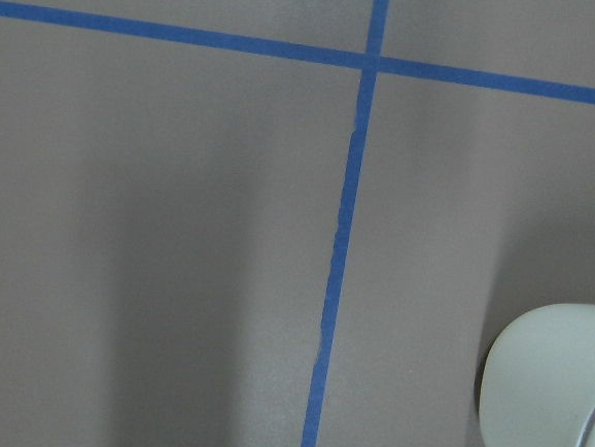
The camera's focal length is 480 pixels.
Query: How far is the point at column 232, row 40 from the point at column 1, row 400? Report lengths in m.
Result: 0.293 meters.
Query: Estimate how far from the lens the point at column 400, row 137 is. Report lengths in m.
Result: 0.317 meters.
Query: Where along the depth axis is the point at column 232, row 40, counting from the camera? Report lengths in m.
Result: 0.314 meters.
Query: Is the gap between the camera and the point at column 363, row 319 smaller than 0.1 meters? Write 1 for yes and 0 for no.
Result: 0
Query: The point at column 79, row 77 is how far from the camera? Report lengths in m.
Result: 0.315 meters.
